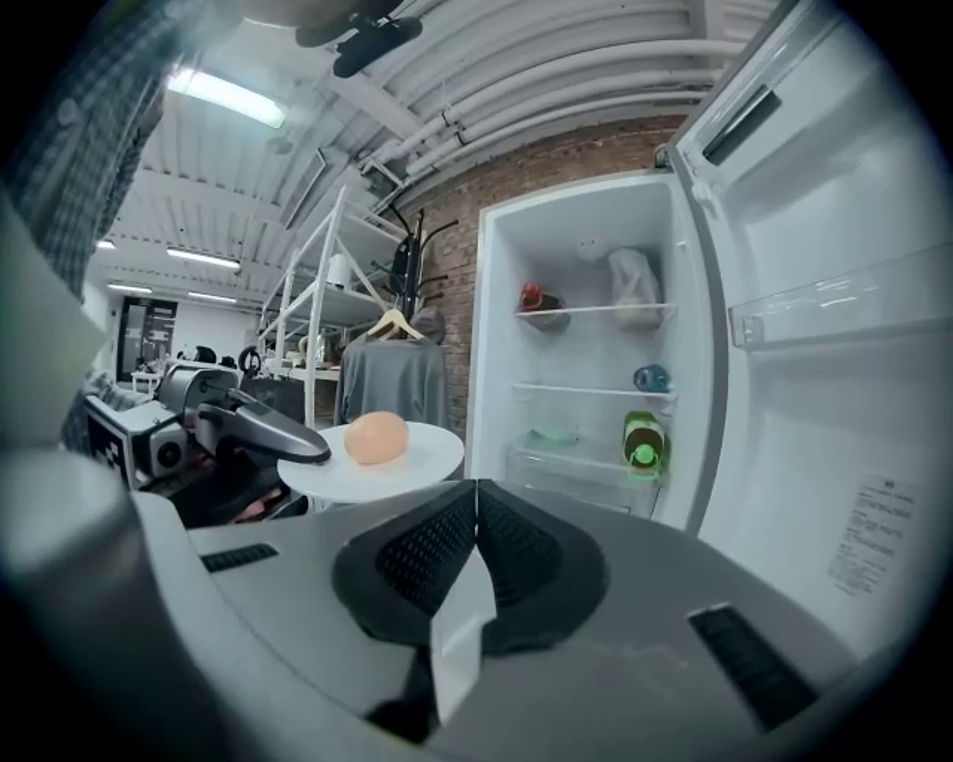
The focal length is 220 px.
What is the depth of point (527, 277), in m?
0.69
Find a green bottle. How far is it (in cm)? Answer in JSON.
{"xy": [644, 442], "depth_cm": 41.2}
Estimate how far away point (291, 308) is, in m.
1.23
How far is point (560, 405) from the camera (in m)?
0.82
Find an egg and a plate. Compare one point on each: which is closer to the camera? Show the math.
Egg: at (375, 436), depth ~ 15.9 cm
Plate: at (420, 451), depth ~ 18.5 cm
Depths: 15.9 < 18.5
Closer to the camera: egg
